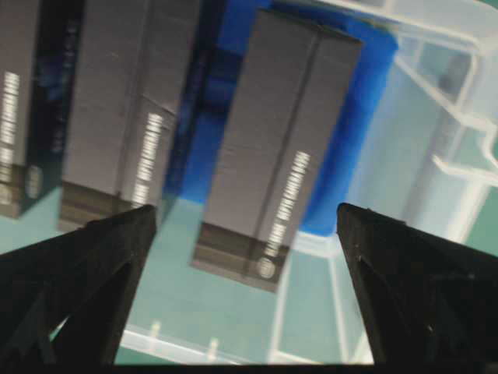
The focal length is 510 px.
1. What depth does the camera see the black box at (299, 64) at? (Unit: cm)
around 24 centimetres
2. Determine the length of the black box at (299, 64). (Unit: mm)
around 140 millimetres
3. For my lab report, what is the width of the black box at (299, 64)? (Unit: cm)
around 5 centimetres
